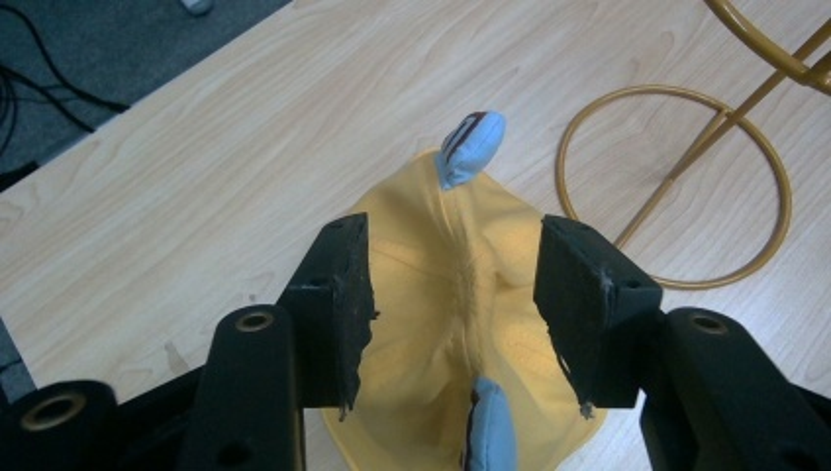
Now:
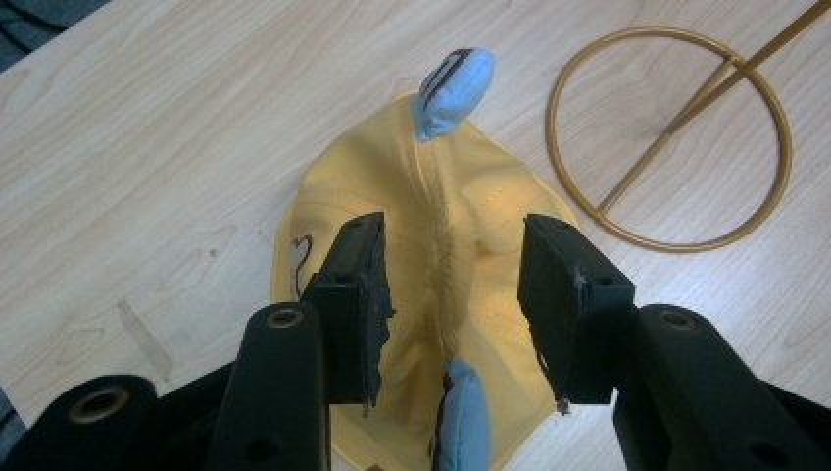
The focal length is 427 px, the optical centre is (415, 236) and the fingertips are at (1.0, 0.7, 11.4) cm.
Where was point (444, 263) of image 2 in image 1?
[468, 291]
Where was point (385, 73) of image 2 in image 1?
[407, 134]
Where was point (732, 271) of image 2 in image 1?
[744, 307]
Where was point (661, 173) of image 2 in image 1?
[667, 216]
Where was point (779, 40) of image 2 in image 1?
[762, 90]
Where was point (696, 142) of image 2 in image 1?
[698, 186]
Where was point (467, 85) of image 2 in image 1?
[483, 141]
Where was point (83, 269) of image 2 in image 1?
[136, 314]
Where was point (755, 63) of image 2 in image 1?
[743, 112]
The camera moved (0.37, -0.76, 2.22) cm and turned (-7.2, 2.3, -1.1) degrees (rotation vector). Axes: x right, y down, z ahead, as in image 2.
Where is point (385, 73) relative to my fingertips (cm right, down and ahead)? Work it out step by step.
In image 1: (407, 134)
Lens distortion: small
With the camera's turn undone = (407, 134) rotated by (7.2, -2.3, 1.1) degrees = (392, 75)
Disparity in x = 392 - 385 = 7 px, too small to triangulate
Depth ≈ 29.4 cm
Right of the camera = (x - centre x) · depth / focal length = (385 - 415) · 29.4 / 427 = -2.1 cm
Down from the camera = (y - centre y) · depth / focal length = (73 - 236) · 29.4 / 427 = -11.2 cm
Offset = (right, down, depth) - fingertips = (-2.1, -11.2, 29.4) - (1.0, 0.7, 11.4) = (-3.1, -11.9, 18.0) cm
Between the fingers? no
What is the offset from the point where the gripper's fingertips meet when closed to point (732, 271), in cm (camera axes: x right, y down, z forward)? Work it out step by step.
In image 1: (744, 307)
Lens distortion: small
With the camera's turn undone = (744, 307) rotated by (7.2, -2.3, 1.1) degrees = (713, 257)
Disparity in x = 713 - 732 = -19 px
Pixels from centre = 713 - 415 = 298 px
Depth = (focal length · move right - pixels from centre · move ahead) / disparity = (427 · 0.37 - 298 · 2.22) / (-19) = (157.99 - 661.56) / (-19) = -503.57 / (-19) = 26.5 cm
Right of the camera ≈ 19.9 cm
Down from the camera ≈ 2.2 cm
Offset = (right, down, depth) - fingertips = (19.9, 2.2, 26.5) - (1.0, 0.7, 11.4) = (18.9, 1.5, 15.1) cm
Between the fingers? no
